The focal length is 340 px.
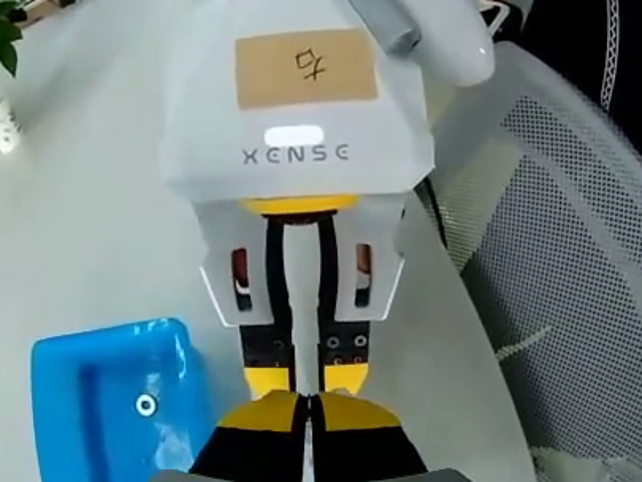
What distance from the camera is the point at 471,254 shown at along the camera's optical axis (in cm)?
28.8

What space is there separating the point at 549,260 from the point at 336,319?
197mm

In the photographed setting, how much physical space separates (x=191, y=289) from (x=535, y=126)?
0.31 metres

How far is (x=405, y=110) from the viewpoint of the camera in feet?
0.19

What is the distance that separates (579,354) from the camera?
0.19 meters

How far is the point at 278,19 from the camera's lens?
2.13 inches

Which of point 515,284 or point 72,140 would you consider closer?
point 515,284

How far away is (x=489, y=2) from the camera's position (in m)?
1.37

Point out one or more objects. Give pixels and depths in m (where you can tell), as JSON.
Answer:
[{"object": "blue container", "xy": [110, 417], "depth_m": 0.180}, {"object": "mesh chair", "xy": [587, 335]}]

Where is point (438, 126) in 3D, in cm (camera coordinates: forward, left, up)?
(28.6, -11.0, 10.7)

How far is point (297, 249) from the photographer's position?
26.6 cm

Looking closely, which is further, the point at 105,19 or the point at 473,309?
the point at 105,19

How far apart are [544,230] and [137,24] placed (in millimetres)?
835

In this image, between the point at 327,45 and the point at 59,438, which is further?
the point at 59,438

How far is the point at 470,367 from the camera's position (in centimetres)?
21.7

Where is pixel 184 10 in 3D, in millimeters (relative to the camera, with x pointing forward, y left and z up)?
(585, 304, 529)

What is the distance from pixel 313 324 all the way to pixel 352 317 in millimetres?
98

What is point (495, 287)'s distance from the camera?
0.27m
